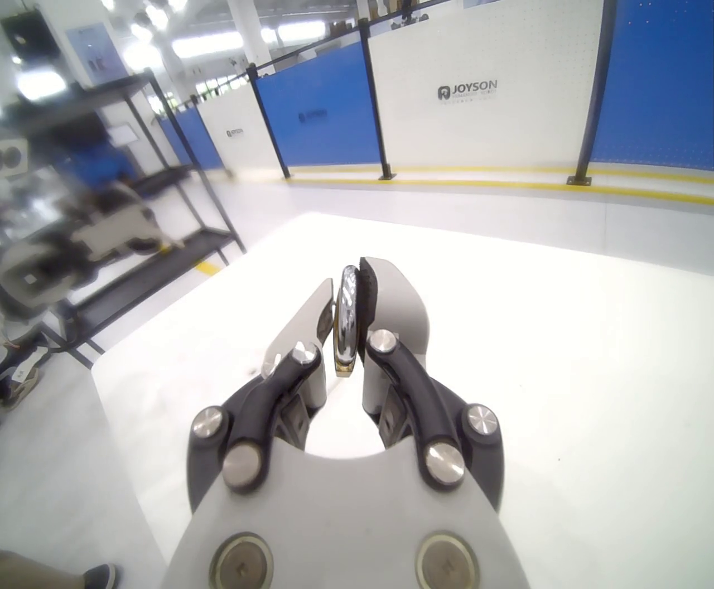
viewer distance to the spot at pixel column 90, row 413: 4.2 feet.
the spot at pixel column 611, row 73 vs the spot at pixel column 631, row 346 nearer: The spot at pixel column 631, row 346.
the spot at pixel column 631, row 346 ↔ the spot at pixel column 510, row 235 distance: 4.4 feet.
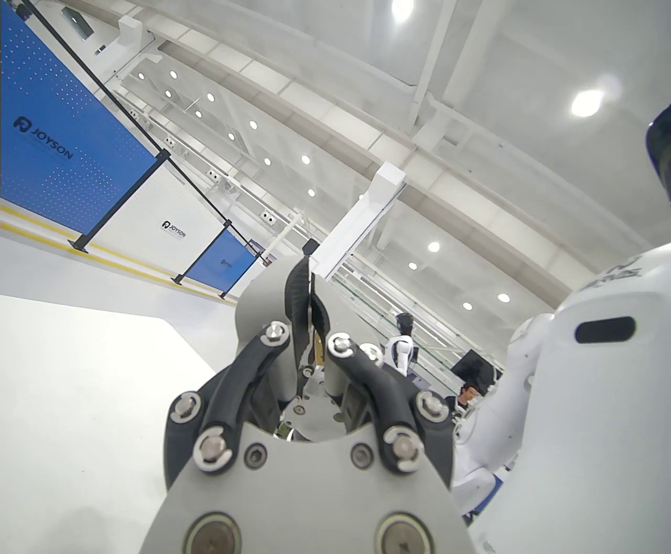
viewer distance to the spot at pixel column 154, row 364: 1.8 feet.
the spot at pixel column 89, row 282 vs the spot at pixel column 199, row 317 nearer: The spot at pixel column 89, row 282.
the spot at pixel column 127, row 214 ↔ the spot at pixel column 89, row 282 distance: 2.7 feet.
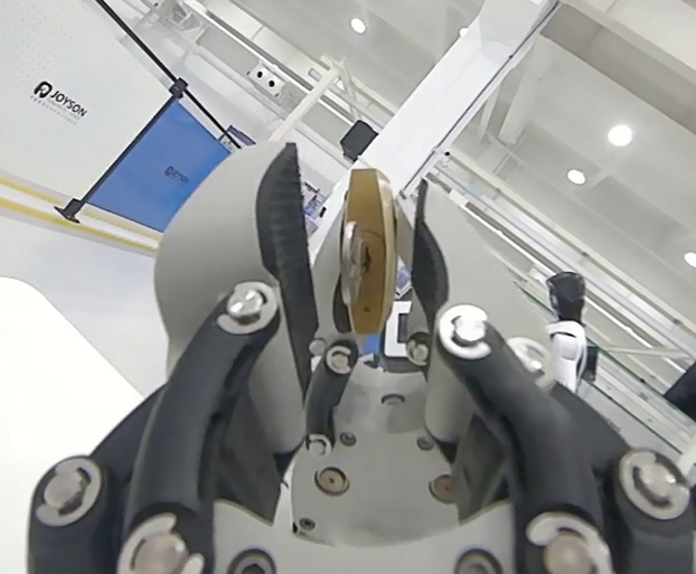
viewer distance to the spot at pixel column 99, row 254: 10.9 feet.
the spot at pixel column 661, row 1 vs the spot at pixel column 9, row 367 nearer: The spot at pixel column 9, row 367.
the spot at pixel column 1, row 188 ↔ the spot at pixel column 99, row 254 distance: 2.1 feet.
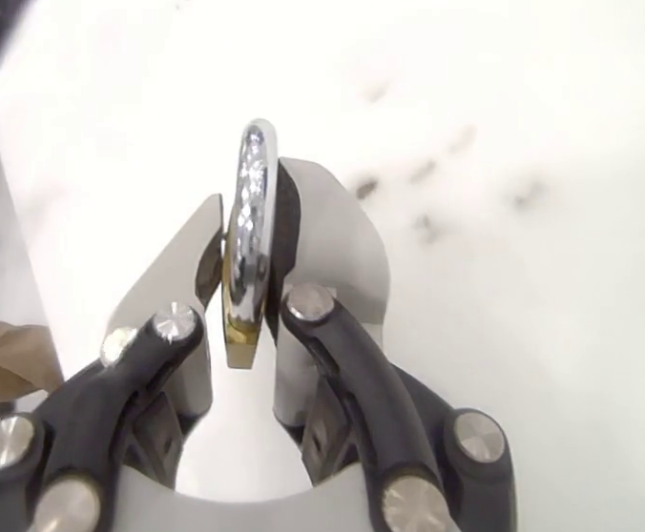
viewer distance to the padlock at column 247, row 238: 0.3 feet.
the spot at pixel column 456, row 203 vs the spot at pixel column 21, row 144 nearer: The spot at pixel column 456, row 203.
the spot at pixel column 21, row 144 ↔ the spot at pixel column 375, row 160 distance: 0.9 feet.
